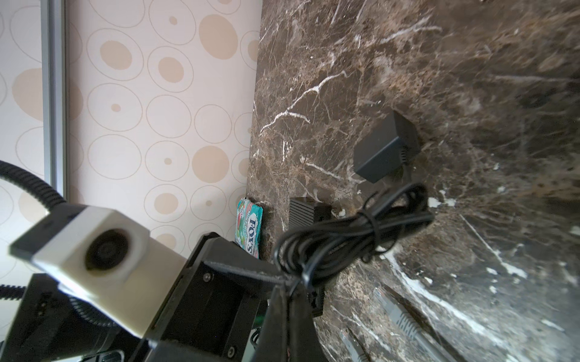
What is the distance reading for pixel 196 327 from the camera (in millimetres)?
135

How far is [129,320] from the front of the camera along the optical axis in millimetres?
124

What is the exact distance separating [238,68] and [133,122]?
12.28 inches

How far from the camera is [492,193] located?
0.426ft

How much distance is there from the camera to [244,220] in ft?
1.64

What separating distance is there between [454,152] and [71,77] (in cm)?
70.2

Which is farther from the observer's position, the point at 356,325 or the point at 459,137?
the point at 356,325

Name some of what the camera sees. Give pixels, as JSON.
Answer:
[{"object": "small round port", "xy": [320, 216]}, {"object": "tied coil", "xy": [352, 238]}]

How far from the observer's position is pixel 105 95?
480mm

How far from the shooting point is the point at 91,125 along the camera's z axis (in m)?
0.48

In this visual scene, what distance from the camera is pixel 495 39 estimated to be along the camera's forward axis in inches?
5.19

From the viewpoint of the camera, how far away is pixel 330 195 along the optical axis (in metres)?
0.27

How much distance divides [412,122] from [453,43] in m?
0.06

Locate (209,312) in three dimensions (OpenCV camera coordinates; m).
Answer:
(-0.057, 0.089, 0.145)

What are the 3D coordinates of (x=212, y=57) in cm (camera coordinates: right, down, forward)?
(-21.6, -32.0, 57.0)

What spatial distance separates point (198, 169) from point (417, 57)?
1.869ft

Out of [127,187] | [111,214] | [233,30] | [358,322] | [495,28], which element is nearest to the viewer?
[111,214]

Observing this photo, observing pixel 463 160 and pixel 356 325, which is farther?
pixel 356 325
